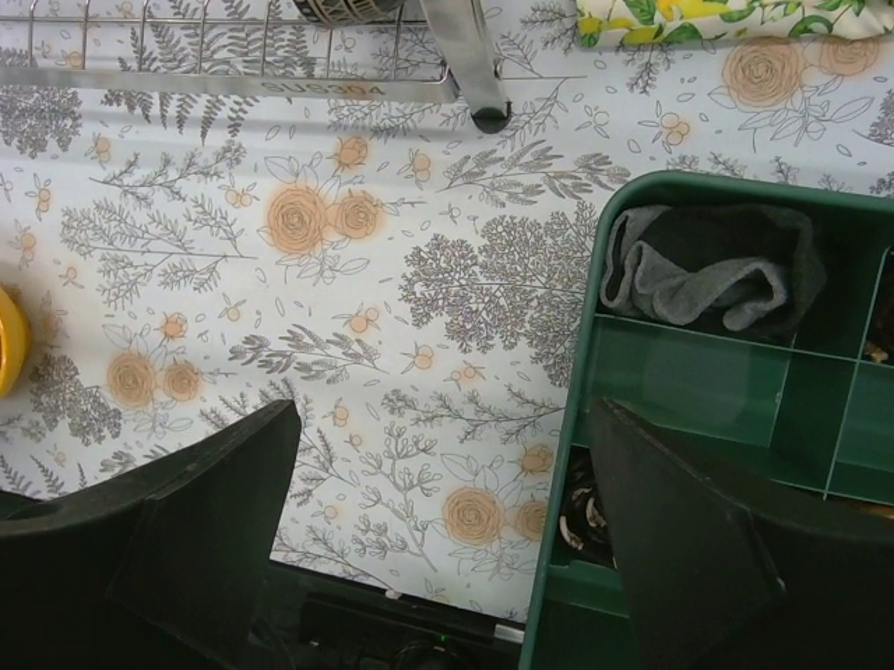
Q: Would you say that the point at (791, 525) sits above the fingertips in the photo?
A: No.
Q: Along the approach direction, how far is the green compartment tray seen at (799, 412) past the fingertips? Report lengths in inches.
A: Around 2.7 in to go.
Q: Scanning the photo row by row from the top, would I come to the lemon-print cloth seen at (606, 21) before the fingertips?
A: Yes.
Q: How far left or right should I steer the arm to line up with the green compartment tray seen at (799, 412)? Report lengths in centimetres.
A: From here, 17.9 cm right.
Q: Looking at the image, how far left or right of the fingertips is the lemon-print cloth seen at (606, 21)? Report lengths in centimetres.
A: Roughly 8.3 cm right for the lemon-print cloth seen at (606, 21).
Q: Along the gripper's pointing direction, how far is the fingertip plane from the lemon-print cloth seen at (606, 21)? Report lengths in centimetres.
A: It's 22.6 cm.
